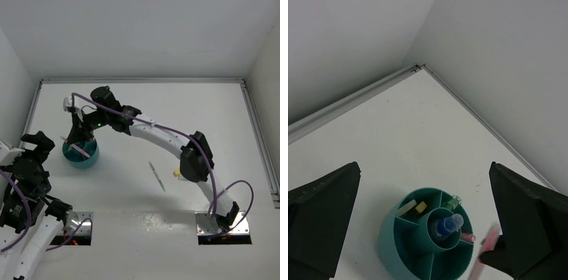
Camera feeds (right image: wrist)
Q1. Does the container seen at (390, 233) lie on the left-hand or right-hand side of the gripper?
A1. Horizontally, the container seen at (390, 233) is offset from the gripper to the left.

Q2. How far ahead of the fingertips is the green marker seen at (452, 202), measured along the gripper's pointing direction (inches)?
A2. In the gripper's forward direction, the gap from the tips to the green marker seen at (452, 202) measures 3.8 in.

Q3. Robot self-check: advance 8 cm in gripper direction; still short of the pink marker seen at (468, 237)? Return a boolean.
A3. false

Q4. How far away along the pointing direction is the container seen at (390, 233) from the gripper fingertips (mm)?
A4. The along-axis distance from the fingertips to the container seen at (390, 233) works out to 30 mm.

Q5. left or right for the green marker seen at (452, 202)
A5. In this image, the green marker seen at (452, 202) sits on the gripper's right.

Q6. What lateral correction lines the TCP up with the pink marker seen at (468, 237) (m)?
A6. Measured sideways from the fingers, the position of the pink marker seen at (468, 237) is 0.064 m right.

